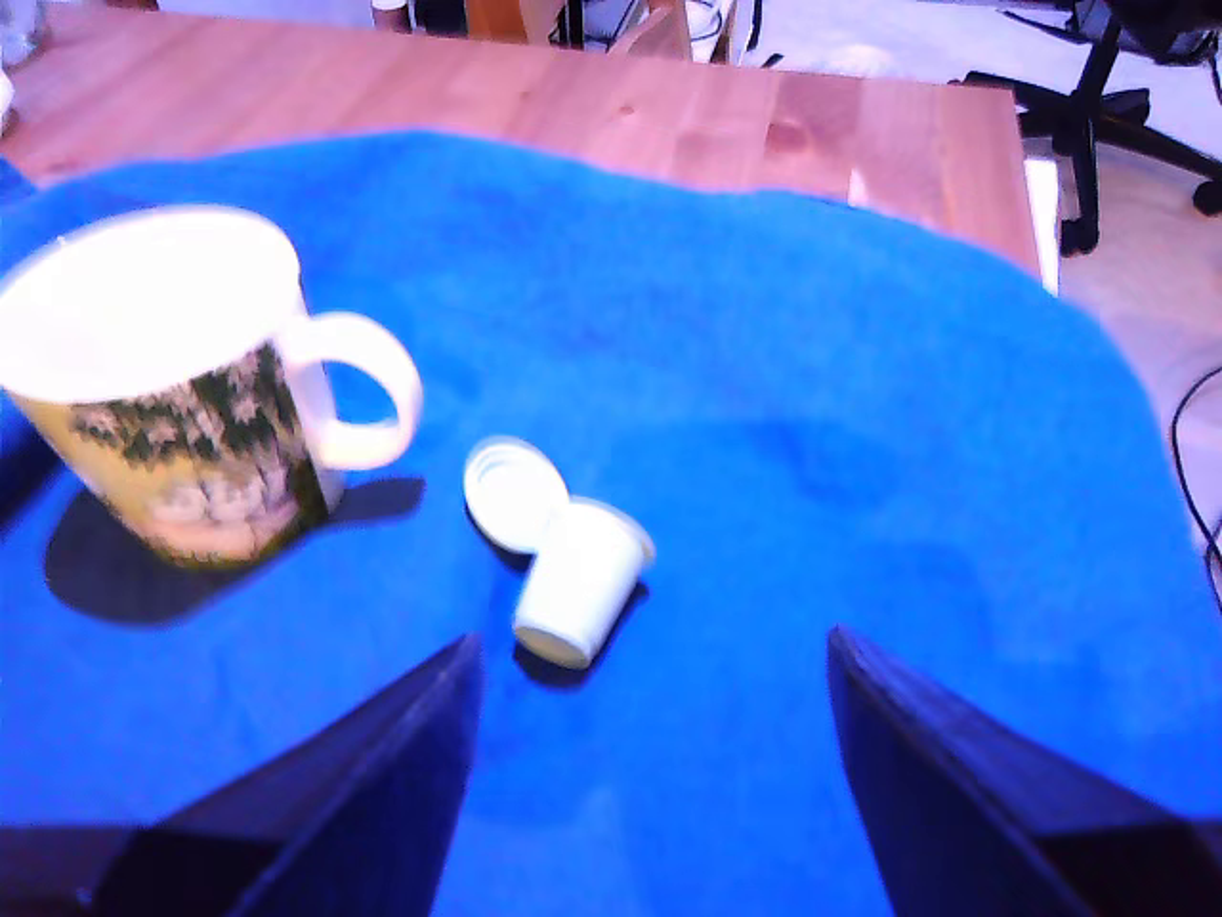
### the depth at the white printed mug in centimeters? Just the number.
21.8

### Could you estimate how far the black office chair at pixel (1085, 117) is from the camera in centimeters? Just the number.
171.4

